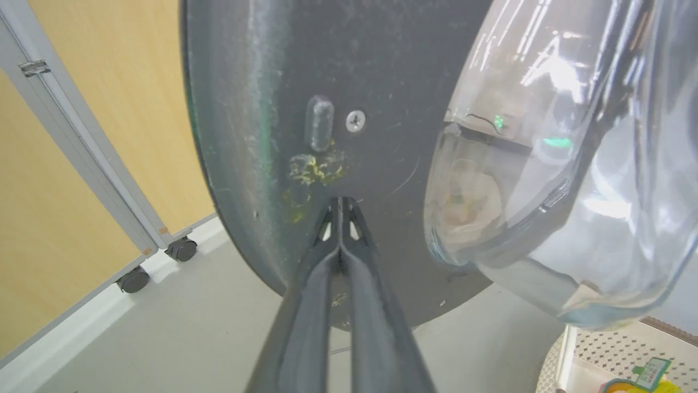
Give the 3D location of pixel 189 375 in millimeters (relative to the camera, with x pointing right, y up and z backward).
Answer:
(-319, -379, -523)

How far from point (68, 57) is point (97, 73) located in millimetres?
51

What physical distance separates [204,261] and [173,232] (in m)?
0.12

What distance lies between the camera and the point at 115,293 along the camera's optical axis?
0.72 meters

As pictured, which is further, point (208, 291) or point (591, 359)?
point (208, 291)

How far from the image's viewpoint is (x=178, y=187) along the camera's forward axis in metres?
0.74

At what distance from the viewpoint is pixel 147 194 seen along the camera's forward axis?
0.69 m

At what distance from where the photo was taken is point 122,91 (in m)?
0.57

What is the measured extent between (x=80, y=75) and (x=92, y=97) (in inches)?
1.83

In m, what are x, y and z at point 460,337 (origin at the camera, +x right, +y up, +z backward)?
(0.230, -0.297, -0.527)

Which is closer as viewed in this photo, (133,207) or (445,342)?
(445,342)

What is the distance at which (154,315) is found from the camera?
653mm

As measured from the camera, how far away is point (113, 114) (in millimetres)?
571

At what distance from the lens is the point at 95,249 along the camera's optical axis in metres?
0.64

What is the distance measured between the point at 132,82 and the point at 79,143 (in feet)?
0.57

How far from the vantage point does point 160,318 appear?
64.3 cm

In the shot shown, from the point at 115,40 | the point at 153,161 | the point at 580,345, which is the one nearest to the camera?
the point at 580,345
